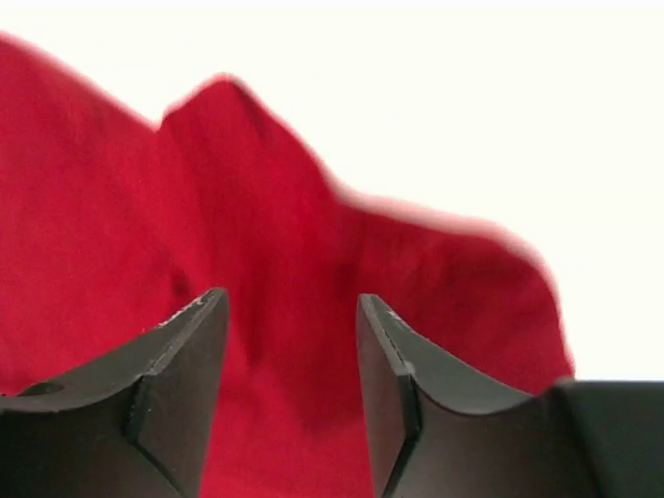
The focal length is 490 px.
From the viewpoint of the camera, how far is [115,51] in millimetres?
262

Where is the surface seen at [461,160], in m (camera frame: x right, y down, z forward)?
(0.065, -0.044, 0.246)

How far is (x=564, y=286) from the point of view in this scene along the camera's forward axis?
0.836ft

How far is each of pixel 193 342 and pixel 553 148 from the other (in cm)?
20.0

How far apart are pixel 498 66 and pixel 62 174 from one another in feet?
0.821

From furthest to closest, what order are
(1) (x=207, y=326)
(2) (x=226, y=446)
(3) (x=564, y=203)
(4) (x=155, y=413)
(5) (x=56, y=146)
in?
(2) (x=226, y=446)
(5) (x=56, y=146)
(3) (x=564, y=203)
(1) (x=207, y=326)
(4) (x=155, y=413)

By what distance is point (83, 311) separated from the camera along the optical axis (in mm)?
310

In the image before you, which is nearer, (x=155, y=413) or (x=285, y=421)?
(x=155, y=413)

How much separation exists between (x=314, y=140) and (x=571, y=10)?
13.2 centimetres

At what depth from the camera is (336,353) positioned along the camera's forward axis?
28.0 centimetres

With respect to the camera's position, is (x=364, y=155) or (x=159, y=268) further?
(x=159, y=268)

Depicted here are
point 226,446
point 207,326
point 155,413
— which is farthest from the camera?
point 226,446

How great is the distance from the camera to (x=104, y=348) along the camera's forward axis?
316mm

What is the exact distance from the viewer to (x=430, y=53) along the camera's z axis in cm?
23.5

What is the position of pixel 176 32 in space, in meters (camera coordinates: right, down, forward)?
(-0.083, -0.115, 0.253)

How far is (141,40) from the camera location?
257 millimetres

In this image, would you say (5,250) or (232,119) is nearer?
(232,119)

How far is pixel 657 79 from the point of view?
8.69 inches

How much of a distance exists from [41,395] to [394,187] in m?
0.208

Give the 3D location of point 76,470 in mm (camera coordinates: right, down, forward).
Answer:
(-31, 26, 56)

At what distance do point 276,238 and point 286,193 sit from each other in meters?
0.026

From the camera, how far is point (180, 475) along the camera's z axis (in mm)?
99

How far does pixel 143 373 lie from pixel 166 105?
0.709ft
